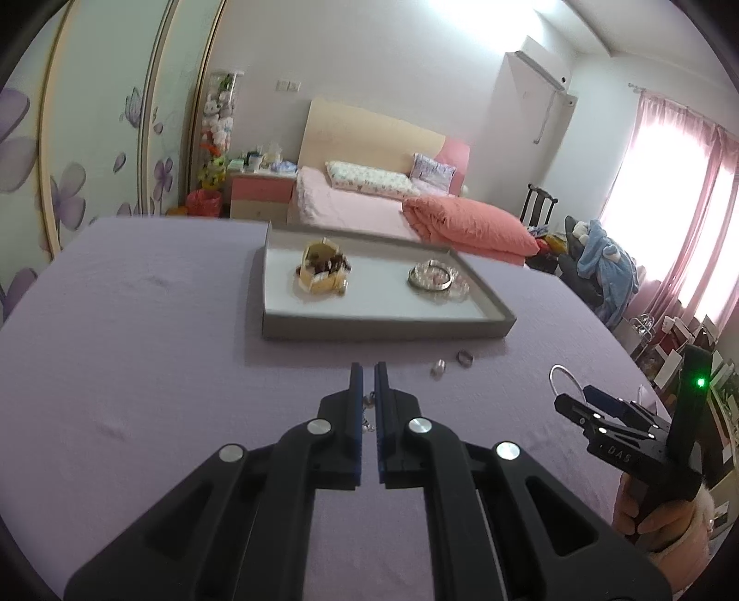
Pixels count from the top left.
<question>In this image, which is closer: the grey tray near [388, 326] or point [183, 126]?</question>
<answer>The grey tray near [388, 326] is closer to the camera.</answer>
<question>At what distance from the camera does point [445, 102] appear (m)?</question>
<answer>It's roughly 1.96m from the lens.</answer>
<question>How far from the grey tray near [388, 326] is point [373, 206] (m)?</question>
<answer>They're about 1.51m apart.</answer>
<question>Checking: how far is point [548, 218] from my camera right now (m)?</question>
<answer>Looks like 2.42m.</answer>
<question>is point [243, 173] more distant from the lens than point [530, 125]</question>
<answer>No.</answer>
